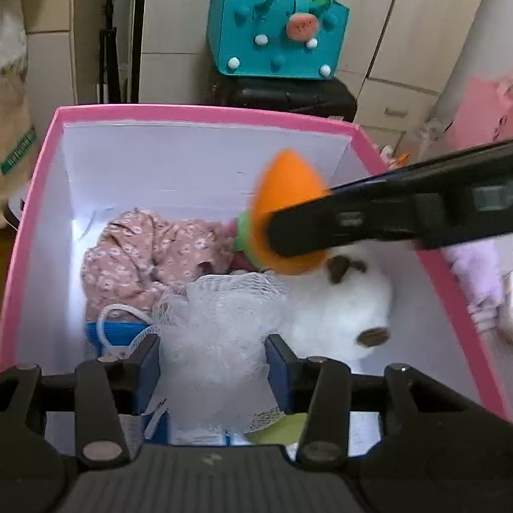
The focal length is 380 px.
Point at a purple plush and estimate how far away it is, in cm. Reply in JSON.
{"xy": [474, 261], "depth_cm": 29.2}
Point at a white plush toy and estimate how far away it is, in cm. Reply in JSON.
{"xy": [340, 302], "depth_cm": 18.8}
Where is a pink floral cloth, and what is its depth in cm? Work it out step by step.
Pixel: (143, 254)
Edges: (81, 269), (231, 248)
Size in pixels = √((231 - 81)² + (269 - 248)²) = 151 px
Physical size ≈ 9.8 cm
Distance = focal length · physical size / size in pixels = 380 · 9.8 / 151 = 24.7 cm
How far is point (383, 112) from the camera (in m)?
1.107
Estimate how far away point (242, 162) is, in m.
0.250
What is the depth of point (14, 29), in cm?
75.9
